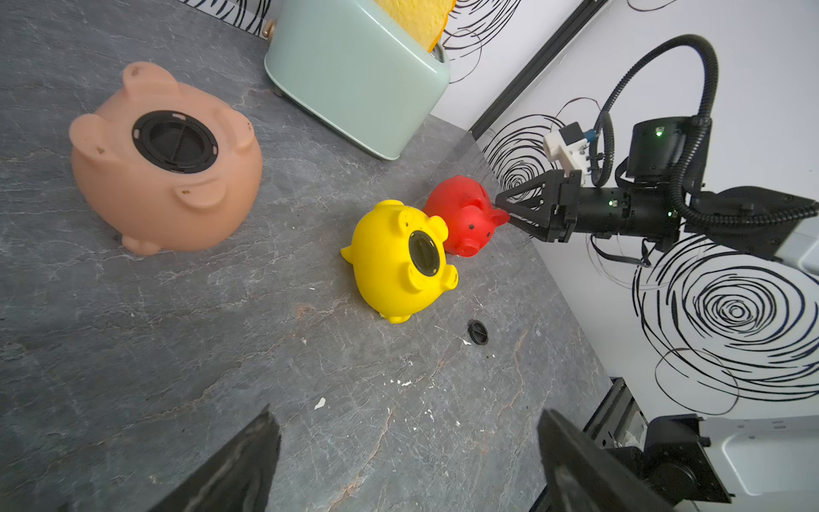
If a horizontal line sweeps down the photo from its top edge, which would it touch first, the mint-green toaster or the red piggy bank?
The mint-green toaster.
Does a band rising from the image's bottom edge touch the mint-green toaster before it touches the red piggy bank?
No.
